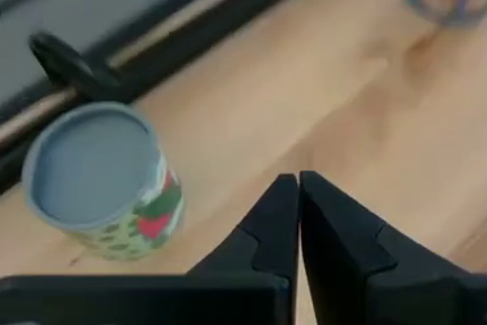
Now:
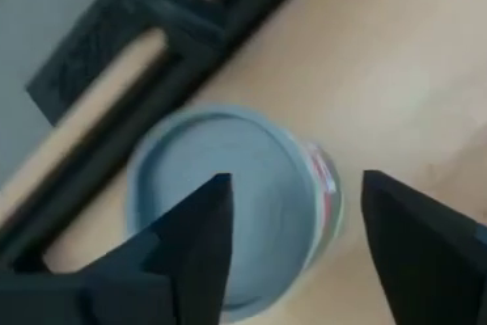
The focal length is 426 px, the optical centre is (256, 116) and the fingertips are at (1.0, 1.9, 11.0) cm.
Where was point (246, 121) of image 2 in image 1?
[130, 118]
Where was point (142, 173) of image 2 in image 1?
[42, 151]
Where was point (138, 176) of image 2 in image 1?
[39, 151]
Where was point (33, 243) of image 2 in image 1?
out of view
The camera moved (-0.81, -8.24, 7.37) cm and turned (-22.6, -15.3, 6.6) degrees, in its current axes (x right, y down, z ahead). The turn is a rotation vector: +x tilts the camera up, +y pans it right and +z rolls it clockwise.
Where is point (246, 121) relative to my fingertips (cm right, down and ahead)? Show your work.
Match in image 1: (130, 118)
Lens distortion: small
Without the rotation = (130, 118) rotated by (22.6, 15.3, -6.6) degrees = (235, -47)
Shift in y = -47 - 121 = -168 px
Pixels from centre = -47 - 116 = -163 px
Depth = (focal length * move down - pixels from centre * move ahead) / shift = (426 * (-8.24) - (-163) * 7.37) / (-168) = (-3510.24 - (-1201.31)) / (-168) = -2308.93 / (-168) = 13.7 cm
Right of the camera = (x - centre x) * depth / focal length = (246 - 256) * 13.7 / 426 = -0.3 cm
Down from the camera = (y - centre y) * depth / focal length = (121 - 116) * 13.7 / 426 = 0.2 cm
From the fingertips = (right, down, depth) - fingertips = (-0.3, 0.2, 13.7) - (1.0, 1.9, 11.0) = (-1.3, -1.7, 2.7) cm
If I closed now, would that point be between the fingertips? no
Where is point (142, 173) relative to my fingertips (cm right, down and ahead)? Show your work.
Match in image 1: (42, 151)
Lens distortion: small
Without the rotation = (42, 151) rotated by (22.6, 15.3, -6.6) degrees = (162, 0)
Shift in y = 0 - 173 = -173 px
Pixels from centre = 0 - 116 = -116 px
Depth = (focal length * move down - pixels from centre * move ahead) / shift = (426 * (-8.24) - (-116) * 7.37) / (-173) = (-3510.24 - (-854.92)) / (-173) = -2655.32 / (-173) = 15.3 cm
Right of the camera = (x - centre x) * depth / focal length = (142 - 256) * 15.3 / 426 = -4.1 cm
Down from the camera = (y - centre y) * depth / focal length = (173 - 116) * 15.3 / 426 = 2.0 cm
From the fingertips = (right, down, depth) - fingertips = (-4.1, 2.0, 15.3) - (1.0, 1.9, 11.0) = (-5.1, 0.1, 4.3) cm
If I closed now, would that point be between the fingertips? no
